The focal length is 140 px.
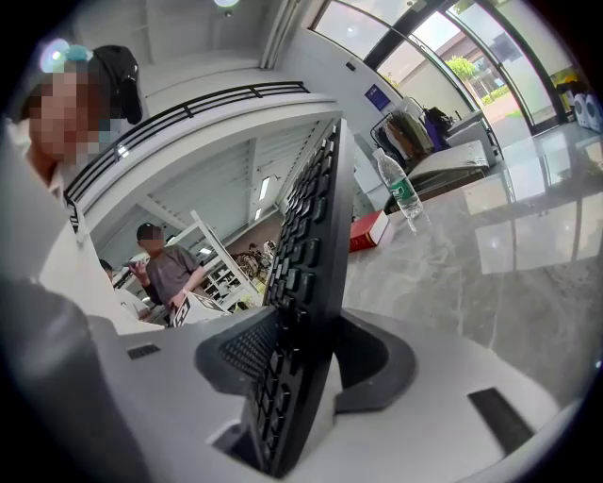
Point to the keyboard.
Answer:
[306,254]

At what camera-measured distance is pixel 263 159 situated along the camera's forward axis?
10.108 ft

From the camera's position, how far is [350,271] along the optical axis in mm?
374

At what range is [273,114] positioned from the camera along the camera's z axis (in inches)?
69.30

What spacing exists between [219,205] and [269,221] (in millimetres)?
2188

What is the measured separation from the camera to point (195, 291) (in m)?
0.883

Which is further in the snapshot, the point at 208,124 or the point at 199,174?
the point at 199,174

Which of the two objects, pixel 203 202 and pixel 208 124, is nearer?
pixel 208 124

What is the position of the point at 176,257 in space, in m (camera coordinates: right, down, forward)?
(-0.970, 0.143, 0.898)

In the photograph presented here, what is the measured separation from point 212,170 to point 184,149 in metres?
0.980

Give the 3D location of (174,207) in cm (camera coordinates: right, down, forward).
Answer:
(-243.6, -60.9, 218.2)

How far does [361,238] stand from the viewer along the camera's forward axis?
0.412m

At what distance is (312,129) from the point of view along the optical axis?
310.5cm

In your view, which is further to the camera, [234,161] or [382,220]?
[234,161]

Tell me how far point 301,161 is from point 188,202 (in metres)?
3.324

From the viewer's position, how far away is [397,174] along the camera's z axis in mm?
337

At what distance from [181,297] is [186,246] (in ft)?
3.182

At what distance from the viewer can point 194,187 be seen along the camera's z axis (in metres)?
2.220
